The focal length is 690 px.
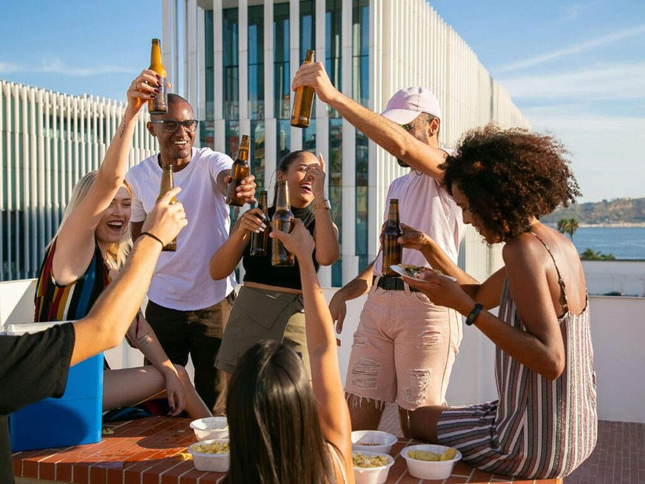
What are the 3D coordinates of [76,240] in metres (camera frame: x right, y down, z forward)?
(-0.89, -0.01, 2.51)

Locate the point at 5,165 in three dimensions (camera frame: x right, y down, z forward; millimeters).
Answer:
(-16579, -4009, 36250)

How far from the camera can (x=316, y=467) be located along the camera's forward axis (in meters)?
1.33

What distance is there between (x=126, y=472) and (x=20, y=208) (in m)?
37.9

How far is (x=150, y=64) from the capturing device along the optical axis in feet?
10.3

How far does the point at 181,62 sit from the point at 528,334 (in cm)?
3211

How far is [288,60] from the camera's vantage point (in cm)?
3080

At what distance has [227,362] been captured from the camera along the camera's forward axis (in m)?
3.05

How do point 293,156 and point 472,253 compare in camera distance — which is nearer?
point 293,156

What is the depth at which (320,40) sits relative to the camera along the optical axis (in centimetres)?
3056

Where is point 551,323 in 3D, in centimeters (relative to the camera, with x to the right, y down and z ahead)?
(63, 22, 189)

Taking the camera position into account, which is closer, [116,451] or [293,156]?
[116,451]

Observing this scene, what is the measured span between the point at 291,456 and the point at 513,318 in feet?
3.23

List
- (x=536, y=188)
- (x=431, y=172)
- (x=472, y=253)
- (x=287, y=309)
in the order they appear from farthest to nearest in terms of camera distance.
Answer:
(x=472, y=253)
(x=287, y=309)
(x=431, y=172)
(x=536, y=188)

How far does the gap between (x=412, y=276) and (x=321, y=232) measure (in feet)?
2.84

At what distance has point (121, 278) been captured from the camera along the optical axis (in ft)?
4.86

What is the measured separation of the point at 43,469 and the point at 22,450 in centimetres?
16

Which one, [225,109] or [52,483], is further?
[225,109]

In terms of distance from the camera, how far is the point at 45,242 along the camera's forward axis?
37750 mm

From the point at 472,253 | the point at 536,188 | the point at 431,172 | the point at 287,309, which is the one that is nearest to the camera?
the point at 536,188

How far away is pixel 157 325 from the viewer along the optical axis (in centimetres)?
329

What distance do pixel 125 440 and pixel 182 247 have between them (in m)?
1.10

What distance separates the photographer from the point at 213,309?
131 inches
